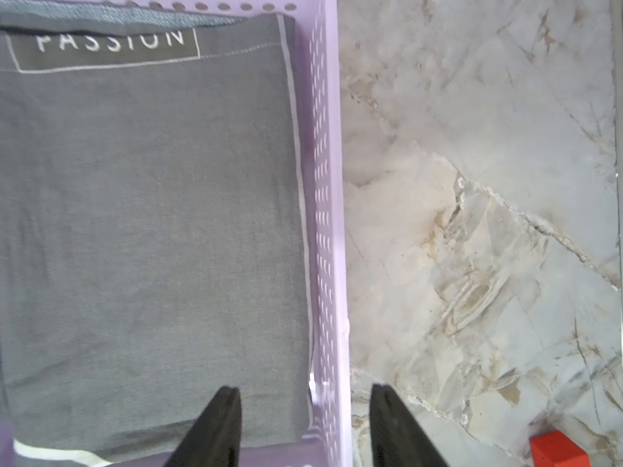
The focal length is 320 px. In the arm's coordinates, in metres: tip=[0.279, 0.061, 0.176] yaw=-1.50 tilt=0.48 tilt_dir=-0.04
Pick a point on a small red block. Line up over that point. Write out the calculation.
Small red block: pixel (562, 460)
Spot straight below the gripper: (300, 306)
Error right in the image ≈ 0.212 m
Error up in the image ≈ -0.125 m
Image right, in the arm's axes = (cos(yaw), sin(yaw)) = (cos(-1.50), sin(-1.50)) = (0.071, -0.997)
Image up, in the arm's axes = (-sin(yaw), cos(yaw)) = (0.997, 0.071)
Move = error right · image right + error up · image up = 0.212 · (0.071, -0.997) + (-0.125) · (0.997, 0.071) = (-0.110, -0.220) m
Goal = tip + move = (0.279, 0.061) + (-0.110, -0.220) = (0.169, -0.159) m
Distance to move = √((-0.110)² + (-0.220)²) = 0.246 m
Lined up before the move (within 0.02 m)? 0.246 ≥ 0.02, so no
